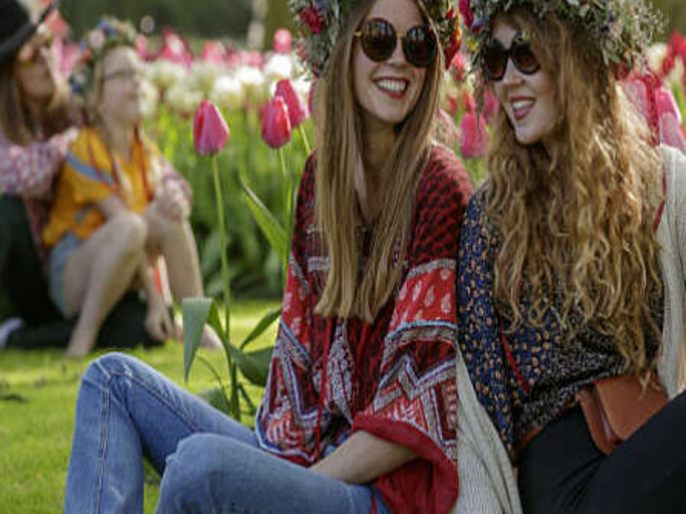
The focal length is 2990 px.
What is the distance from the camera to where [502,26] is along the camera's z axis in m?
6.11

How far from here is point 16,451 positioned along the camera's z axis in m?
9.52

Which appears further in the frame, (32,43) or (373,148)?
(32,43)

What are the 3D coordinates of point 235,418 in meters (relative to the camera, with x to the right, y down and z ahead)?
(-0.29, 0.44, 8.20)

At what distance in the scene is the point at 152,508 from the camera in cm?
817

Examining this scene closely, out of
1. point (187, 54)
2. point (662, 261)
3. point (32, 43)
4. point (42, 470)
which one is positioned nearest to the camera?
point (662, 261)

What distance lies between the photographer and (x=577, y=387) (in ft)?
20.3

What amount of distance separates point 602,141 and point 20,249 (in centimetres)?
705

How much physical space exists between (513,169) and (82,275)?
671 centimetres

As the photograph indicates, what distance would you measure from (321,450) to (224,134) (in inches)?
70.2

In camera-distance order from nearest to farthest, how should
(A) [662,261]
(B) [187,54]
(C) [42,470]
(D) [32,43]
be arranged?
(A) [662,261] → (C) [42,470] → (D) [32,43] → (B) [187,54]

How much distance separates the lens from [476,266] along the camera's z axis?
20.2 feet

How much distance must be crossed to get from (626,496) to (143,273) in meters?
7.09

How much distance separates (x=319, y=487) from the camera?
6.01 m

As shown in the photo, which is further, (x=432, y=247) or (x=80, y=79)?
(x=80, y=79)

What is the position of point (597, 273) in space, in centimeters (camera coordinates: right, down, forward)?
(51, 3, 599)

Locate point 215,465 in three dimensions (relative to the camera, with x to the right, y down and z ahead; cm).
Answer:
(-25, 41, 581)

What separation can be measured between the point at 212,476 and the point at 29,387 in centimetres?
587

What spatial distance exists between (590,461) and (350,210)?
29.3 inches

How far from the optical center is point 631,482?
5829 millimetres

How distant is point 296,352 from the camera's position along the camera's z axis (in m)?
6.60

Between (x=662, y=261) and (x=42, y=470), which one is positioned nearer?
(x=662, y=261)

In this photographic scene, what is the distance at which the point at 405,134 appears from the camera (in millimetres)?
6384
